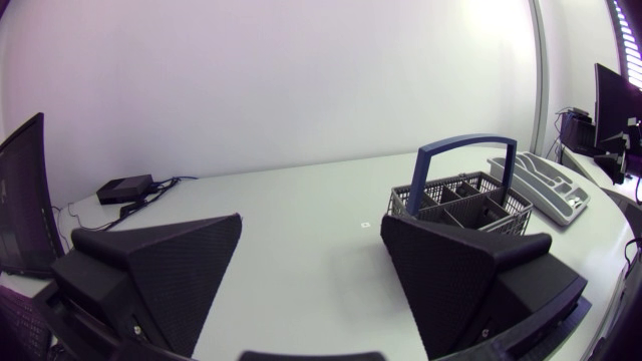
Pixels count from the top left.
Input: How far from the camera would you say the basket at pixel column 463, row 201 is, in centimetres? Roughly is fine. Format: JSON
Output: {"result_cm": 28}
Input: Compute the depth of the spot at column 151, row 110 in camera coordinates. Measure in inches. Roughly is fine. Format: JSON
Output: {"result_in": 26}
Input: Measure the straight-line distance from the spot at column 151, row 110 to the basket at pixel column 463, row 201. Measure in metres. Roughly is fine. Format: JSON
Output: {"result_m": 0.92}
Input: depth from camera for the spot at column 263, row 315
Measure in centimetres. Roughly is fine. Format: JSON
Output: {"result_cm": 27}
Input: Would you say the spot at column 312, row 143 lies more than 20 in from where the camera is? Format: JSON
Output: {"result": true}
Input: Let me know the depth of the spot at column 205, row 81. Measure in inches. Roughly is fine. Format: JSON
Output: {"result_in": 26}
